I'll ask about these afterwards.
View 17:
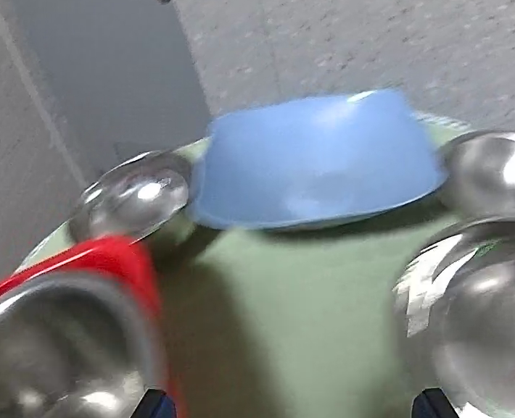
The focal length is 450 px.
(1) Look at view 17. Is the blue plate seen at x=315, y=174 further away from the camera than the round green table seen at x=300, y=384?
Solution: Yes
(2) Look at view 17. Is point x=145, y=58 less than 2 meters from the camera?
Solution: Yes
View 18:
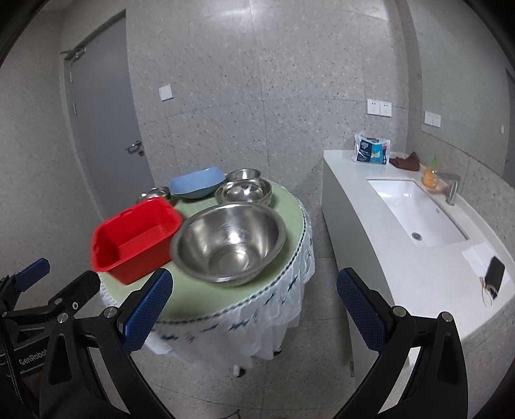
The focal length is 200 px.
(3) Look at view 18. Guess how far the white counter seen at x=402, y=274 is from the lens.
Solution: Roughly 0.385 meters
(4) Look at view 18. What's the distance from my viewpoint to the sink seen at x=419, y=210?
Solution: Roughly 0.683 meters
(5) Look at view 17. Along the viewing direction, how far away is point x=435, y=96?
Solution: Roughly 0.878 meters
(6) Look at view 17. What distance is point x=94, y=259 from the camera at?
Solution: Roughly 0.283 meters
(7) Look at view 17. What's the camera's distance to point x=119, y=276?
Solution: Roughly 0.271 meters
